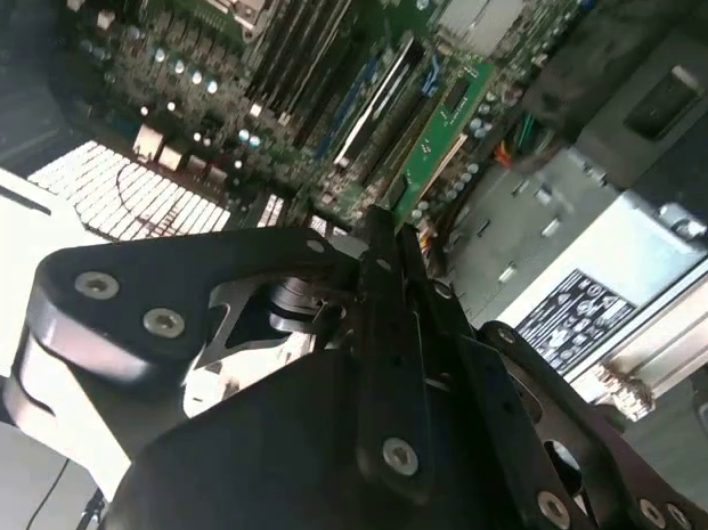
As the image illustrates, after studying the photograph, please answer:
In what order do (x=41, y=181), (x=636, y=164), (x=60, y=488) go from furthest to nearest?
(x=60, y=488) > (x=41, y=181) > (x=636, y=164)

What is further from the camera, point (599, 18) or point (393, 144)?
point (393, 144)

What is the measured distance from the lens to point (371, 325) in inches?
3.62

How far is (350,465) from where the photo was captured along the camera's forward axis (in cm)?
6.6

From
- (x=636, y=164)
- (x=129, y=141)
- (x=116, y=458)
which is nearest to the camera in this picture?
(x=116, y=458)

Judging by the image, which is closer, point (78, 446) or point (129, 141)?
point (78, 446)

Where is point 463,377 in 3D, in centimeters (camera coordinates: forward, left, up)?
(9.3, -2.2, -2.3)

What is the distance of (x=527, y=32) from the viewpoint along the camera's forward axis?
0.317m

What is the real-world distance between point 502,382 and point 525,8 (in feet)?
1.014

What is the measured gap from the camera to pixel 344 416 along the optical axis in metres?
0.076

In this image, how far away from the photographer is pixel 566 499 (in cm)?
7.1

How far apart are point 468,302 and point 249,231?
225mm

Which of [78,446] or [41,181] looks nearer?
[78,446]

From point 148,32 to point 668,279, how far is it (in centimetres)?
37.6

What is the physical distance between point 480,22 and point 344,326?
0.282 metres

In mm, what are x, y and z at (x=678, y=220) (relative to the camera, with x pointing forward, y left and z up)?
(230, -168, 23)

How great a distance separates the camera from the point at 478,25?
30.6 cm

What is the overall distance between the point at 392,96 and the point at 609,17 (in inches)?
5.37

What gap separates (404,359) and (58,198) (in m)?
0.239

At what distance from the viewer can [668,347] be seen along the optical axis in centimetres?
49.2

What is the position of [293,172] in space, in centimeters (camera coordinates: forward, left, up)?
(37.7, 5.0, 7.7)

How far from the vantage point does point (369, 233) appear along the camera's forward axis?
0.465 feet

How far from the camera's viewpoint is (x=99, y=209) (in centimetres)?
27.6
